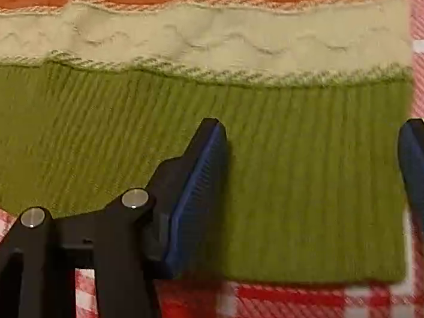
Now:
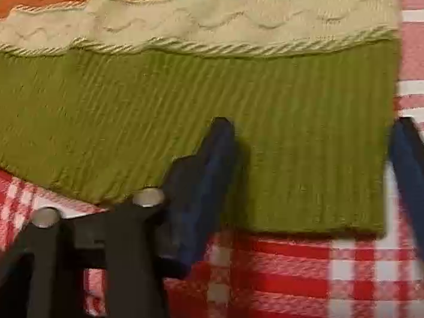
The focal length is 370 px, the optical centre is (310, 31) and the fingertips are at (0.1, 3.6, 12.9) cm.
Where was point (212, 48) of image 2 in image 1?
[206, 73]
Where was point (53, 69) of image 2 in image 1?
[26, 83]
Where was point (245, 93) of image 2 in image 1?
[246, 127]
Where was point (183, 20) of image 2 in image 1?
[172, 38]
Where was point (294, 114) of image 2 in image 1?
[302, 153]
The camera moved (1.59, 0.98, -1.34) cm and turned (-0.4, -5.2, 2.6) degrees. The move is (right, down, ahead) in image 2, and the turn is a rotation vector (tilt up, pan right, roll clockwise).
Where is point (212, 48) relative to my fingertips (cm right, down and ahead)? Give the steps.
Match in image 1: (206, 73)
Lens distortion: small
Without the rotation = (206, 73) rotated by (0.4, 5.2, -2.6) degrees = (243, 73)
Parallax in x = 243 - 212 = 31 px
Pixels from centre = 243 - 310 = -67 px
Depth = (focal length * move right - pixels from centre * move ahead) / parallax = (370 * 1.59 - (-67) * (-1.34)) / 31 = (588.3 - 89.78) / 31 = 498.52 / 31 = 16.1 cm
Right of the camera = (x - centre x) * depth / focal length = (212 - 310) * 16.1 / 370 = -4.3 cm
Down from the camera = (y - centre y) * depth / focal length = (48 - 31) * 16.1 / 370 = 0.7 cm
Offset = (right, down, depth) - fingertips = (-4.3, 0.7, 16.1) - (0.1, 3.6, 12.9) = (-4.4, -2.9, 3.2) cm
Between the fingers? no
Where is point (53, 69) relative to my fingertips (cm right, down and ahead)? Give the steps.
Match in image 1: (26, 83)
Lens distortion: too large to triangulate
Depth by eye: about 17.0 cm
Right of the camera: about -14.4 cm
Down from the camera: about 2.1 cm
Offset = (right, down, depth) - fingertips = (-14.4, 2.1, 17.0) - (0.1, 3.6, 12.9) = (-14.5, -1.5, 4.1) cm
Between the fingers? no
